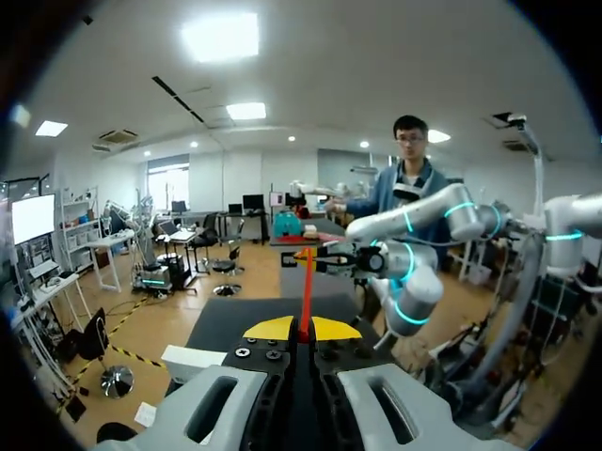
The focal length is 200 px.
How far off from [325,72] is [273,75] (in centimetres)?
59.4

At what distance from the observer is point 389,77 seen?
1.604m

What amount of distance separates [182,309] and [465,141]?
5.994 metres

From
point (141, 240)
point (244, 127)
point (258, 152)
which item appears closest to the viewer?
point (141, 240)

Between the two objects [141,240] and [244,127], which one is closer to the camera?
[141,240]

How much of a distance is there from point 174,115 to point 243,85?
4.463 feet

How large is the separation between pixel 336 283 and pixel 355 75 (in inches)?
92.33

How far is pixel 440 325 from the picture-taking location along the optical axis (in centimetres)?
159.6

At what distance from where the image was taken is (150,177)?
15.152 ft

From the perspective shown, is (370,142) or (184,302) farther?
(370,142)

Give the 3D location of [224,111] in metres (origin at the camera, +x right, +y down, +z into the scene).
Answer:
(-1.299, -1.938, 2.563)

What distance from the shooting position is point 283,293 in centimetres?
198.8

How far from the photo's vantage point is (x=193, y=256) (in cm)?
355.5

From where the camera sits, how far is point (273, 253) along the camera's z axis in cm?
418.4

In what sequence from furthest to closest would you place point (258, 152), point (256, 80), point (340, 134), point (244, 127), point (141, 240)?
1. point (258, 152)
2. point (340, 134)
3. point (244, 127)
4. point (141, 240)
5. point (256, 80)

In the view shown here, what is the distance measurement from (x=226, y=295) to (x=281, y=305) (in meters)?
1.845

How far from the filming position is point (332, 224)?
9.853 feet

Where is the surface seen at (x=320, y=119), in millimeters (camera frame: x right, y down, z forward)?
(269, -2087, 3263)

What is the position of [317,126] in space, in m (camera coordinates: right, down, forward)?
(0.238, -2.150, 3.627)

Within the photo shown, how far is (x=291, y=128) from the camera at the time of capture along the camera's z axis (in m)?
3.549

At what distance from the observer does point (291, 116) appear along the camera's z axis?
3104 millimetres

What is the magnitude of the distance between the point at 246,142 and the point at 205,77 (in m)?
2.836

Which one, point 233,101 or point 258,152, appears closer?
point 233,101
